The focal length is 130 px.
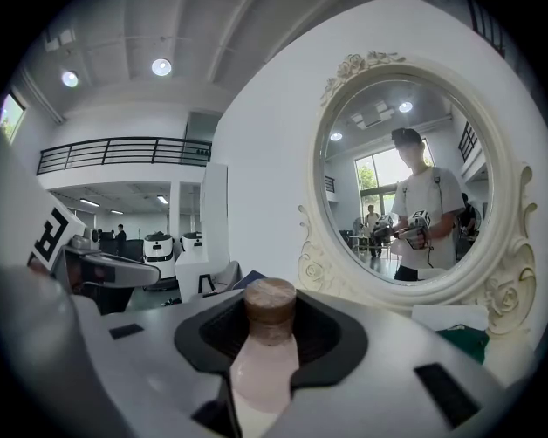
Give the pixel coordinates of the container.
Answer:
(269, 366)

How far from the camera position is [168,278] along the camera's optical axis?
189.0cm

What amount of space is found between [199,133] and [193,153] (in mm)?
903

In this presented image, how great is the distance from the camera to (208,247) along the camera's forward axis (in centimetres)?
130.0

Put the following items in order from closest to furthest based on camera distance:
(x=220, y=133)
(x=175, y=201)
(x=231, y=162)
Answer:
(x=231, y=162) → (x=220, y=133) → (x=175, y=201)

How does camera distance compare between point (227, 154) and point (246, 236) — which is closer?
point (246, 236)

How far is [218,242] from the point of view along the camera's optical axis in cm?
136.7

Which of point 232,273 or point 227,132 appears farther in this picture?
point 227,132

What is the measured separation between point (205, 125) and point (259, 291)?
16.460ft

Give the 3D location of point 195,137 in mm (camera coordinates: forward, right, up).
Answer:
(3276, -2378, 2464)

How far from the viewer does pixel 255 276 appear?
805mm

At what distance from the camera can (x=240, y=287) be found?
83.2 cm

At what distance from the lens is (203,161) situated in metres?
3.220

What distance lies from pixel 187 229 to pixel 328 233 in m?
4.248

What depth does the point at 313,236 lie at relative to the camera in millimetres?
406

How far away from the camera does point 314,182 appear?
0.403m

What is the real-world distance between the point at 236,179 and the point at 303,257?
983 millimetres

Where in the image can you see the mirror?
[406, 179]

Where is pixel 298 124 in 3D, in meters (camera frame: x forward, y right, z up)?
(0.470, 0.101, 0.389)
